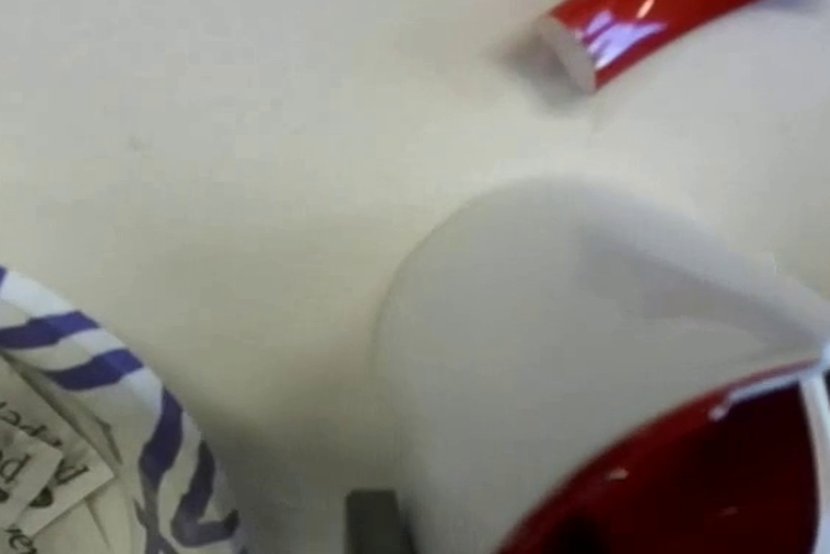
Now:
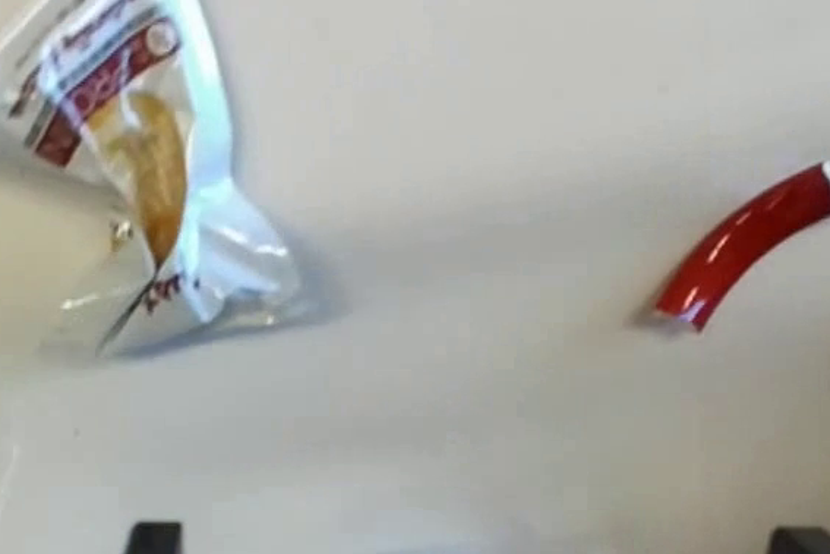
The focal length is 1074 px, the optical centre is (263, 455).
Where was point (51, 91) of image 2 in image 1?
out of view
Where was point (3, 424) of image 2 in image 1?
out of view
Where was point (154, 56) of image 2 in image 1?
out of view
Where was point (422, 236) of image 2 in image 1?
out of view
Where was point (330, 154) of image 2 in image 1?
out of view
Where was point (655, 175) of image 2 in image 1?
out of view
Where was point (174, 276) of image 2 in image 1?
out of view
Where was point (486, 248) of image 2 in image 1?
out of view
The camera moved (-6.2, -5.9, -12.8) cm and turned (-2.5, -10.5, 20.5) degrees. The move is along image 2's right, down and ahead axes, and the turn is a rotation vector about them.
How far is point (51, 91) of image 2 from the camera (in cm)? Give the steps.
In image 1: out of view, so can't triangulate
Estimated depth: about 24.1 cm
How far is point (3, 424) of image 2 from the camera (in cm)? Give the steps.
In image 1: out of view, so can't triangulate
Estimated depth: about 31.0 cm
